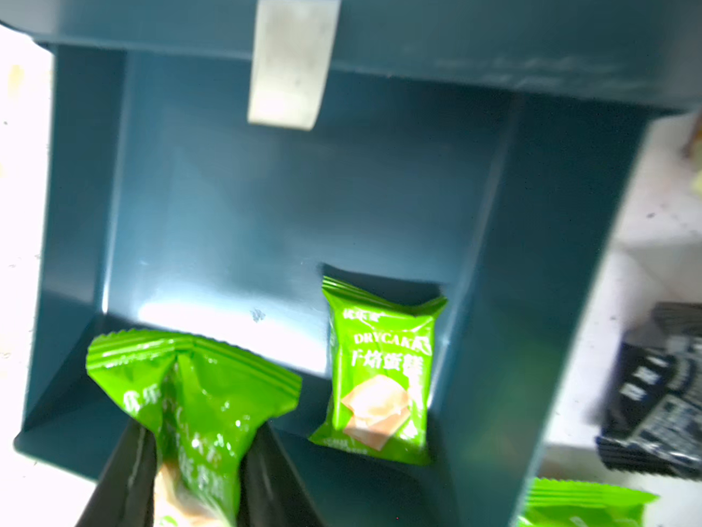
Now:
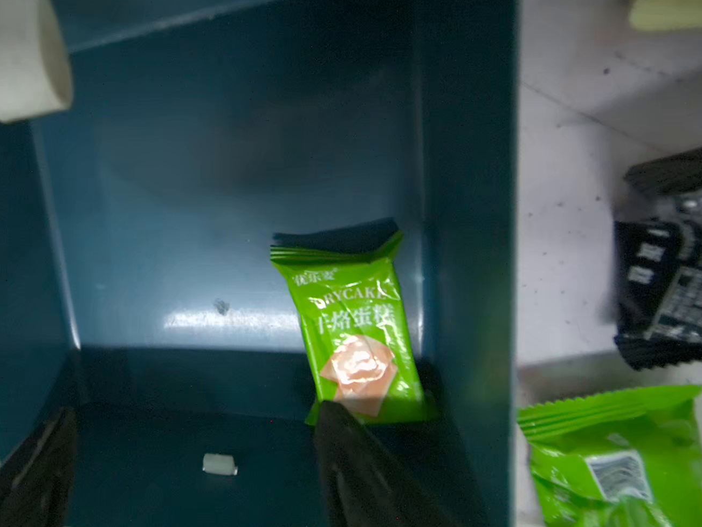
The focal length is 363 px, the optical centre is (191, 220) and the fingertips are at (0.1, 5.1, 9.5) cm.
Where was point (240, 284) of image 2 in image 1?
[281, 301]
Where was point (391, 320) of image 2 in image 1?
[417, 371]
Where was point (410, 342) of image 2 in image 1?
[427, 394]
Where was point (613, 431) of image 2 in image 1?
[576, 514]
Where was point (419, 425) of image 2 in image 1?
[406, 466]
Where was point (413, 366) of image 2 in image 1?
[424, 416]
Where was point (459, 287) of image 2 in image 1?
[483, 360]
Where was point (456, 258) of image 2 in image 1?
[490, 335]
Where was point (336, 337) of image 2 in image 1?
[364, 373]
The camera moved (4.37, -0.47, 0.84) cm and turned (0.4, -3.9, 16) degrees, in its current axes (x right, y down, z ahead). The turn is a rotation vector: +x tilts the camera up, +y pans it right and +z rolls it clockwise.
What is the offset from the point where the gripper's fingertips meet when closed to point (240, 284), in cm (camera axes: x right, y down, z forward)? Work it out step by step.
Match in image 1: (281, 301)
Lens distortion: small
Without the rotation = (281, 301) rotated by (-0.4, 3.9, -16) degrees = (327, 273)
Shift in x = 327 − 240 = 87 px
Pixels from centre = 327 − 191 = 136 px
Depth = (focal length × move right − pixels from centre × move ahead) ÷ shift = (363 × 4.37 − 136 × 0.84) ÷ 87 = (1586.31 − 114.24) ÷ 87 = 1472.07 ÷ 87 = 16.9 cm
Right of the camera ≈ 2.3 cm
Down from the camera ≈ 2.8 cm
Offset = (right, down, depth) − fingertips = (2.3, 2.8, 16.9) − (0.1, 5.1, 9.5) = (2.2, -2.3, 7.4) cm
Between the fingers? no
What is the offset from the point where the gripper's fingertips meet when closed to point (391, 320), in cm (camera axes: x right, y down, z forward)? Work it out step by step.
Match in image 1: (417, 371)
Lens distortion: small
Without the rotation = (417, 371) rotated by (-0.4, 3.9, -16) degrees = (489, 306)
Shift in x = 489 − 391 = 98 px
Pixels from centre = 489 − 191 = 298 px
Depth = (focal length × move right − pixels from centre × move ahead) ÷ shift = (363 × 4.37 − 298 × 0.84) ÷ 98 = (1586.31 − 250.32) ÷ 98 = 1335.99 ÷ 98 = 13.6 cm
Right of the camera ≈ 7.4 cm
Down from the camera ≈ 3.5 cm
Offset = (right, down, depth) − fingertips = (7.4, 3.5, 13.6) − (0.1, 5.1, 9.5) = (7.3, -1.6, 4.1) cm
Between the fingers? no
